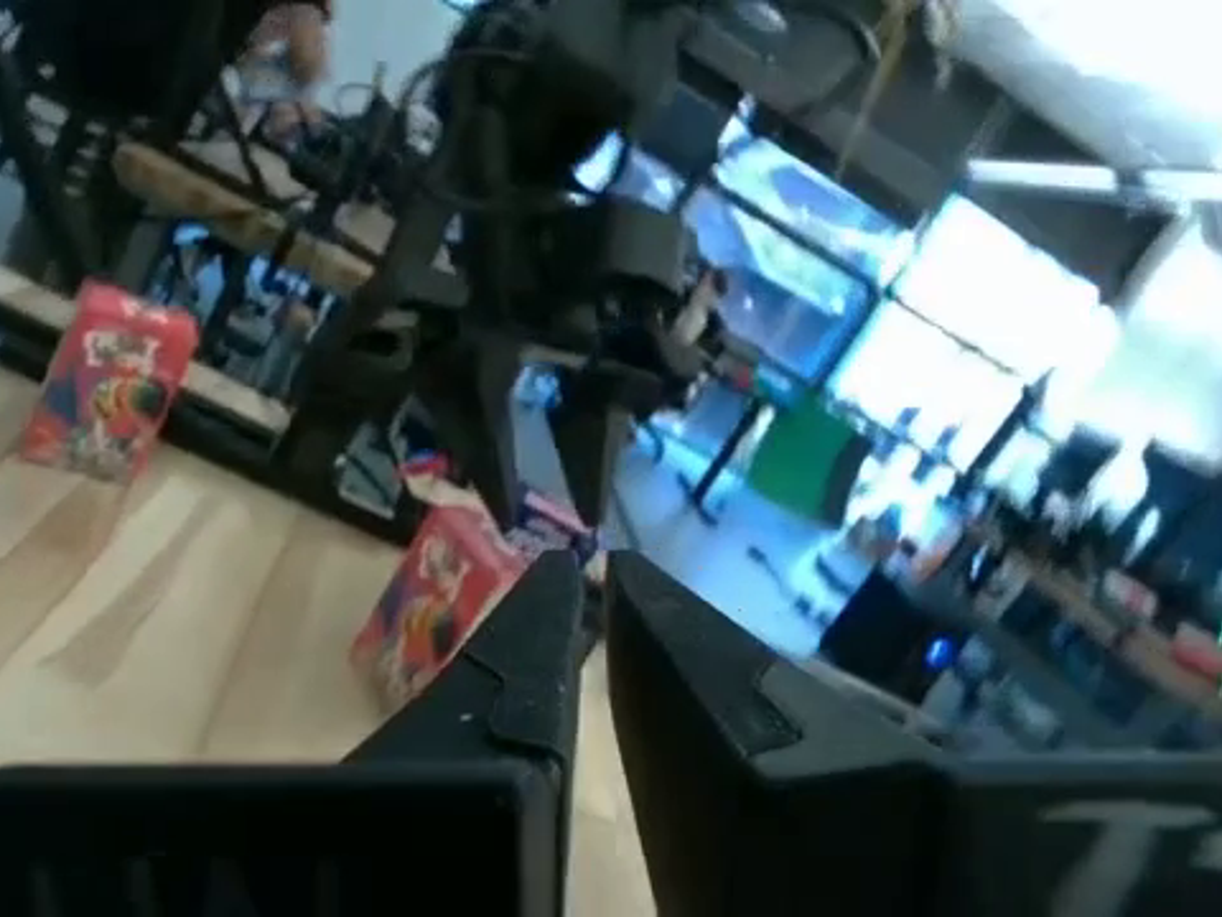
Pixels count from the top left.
Physically, the red box located at 123,355 is about 4.9 inches in length.
From the viewpoint of this photo, the red box located at 123,355 is 21.1 inches away.
